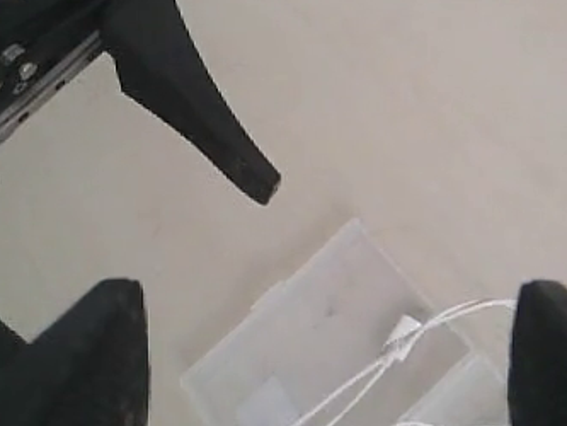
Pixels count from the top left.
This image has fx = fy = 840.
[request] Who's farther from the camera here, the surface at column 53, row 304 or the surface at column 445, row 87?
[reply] The surface at column 53, row 304 is more distant.
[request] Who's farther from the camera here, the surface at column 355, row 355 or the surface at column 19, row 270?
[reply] The surface at column 19, row 270 is more distant.
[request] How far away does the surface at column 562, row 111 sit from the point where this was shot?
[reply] Estimated at 0.391 m.
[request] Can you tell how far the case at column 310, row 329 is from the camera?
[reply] About 0.402 m.
